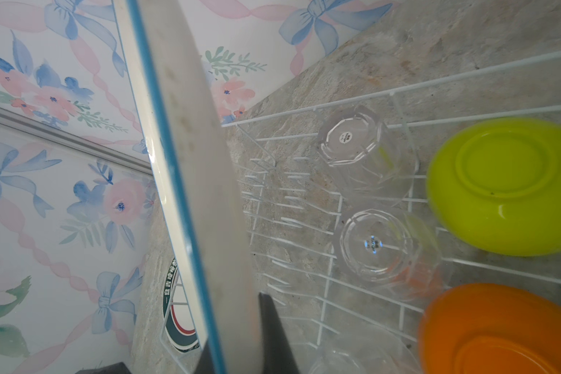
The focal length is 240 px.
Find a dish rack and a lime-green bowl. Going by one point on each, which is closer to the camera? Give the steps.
Dish rack: at (281, 219), depth ≈ 41.2 cm
Lime-green bowl: at (520, 177), depth ≈ 17.3 cm
Compare the depths: 17.3 < 41.2
Answer: lime-green bowl
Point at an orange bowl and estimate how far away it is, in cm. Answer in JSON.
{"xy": [498, 338], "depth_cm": 16.1}
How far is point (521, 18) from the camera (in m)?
0.264
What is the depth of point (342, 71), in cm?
41.4
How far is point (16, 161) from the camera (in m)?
0.622
